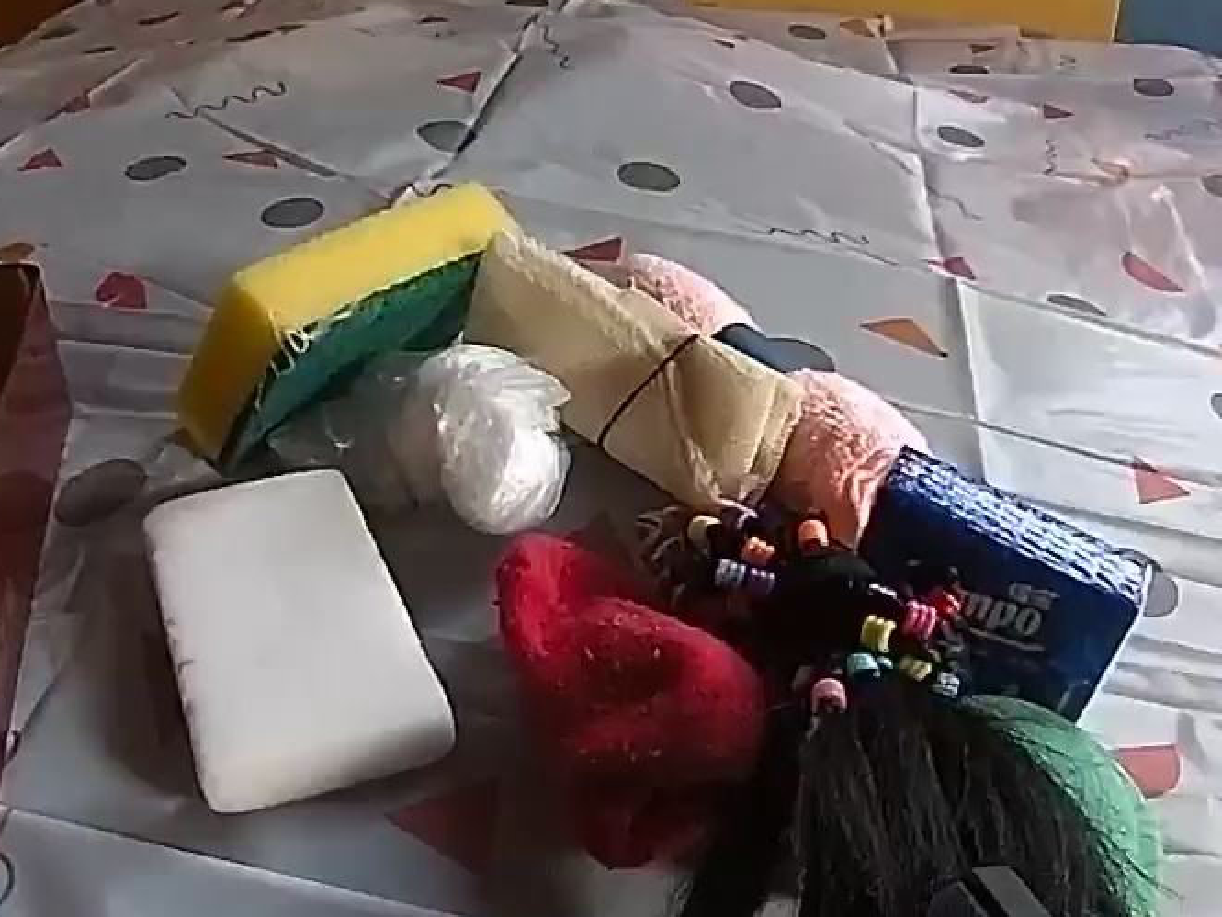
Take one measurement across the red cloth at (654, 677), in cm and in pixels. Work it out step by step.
Real size ≈ 4.5 cm
Opposite edges: (536, 723), (733, 647)
Size in pixels = √((733 − 536)² + (723 − 647)²) = 211 px
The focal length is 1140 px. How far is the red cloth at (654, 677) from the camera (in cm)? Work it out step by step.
Distance = focal length × real size / size in pixels = 1140 × 4.5 / 211 = 24.3 cm
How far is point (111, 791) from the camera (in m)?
0.251
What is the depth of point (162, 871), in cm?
23.5
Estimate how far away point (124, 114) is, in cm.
57.7
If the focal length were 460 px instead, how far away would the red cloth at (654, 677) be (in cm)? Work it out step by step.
Distance = focal length × real size / size in pixels = 460 × 4.5 / 211 = 9.8 cm
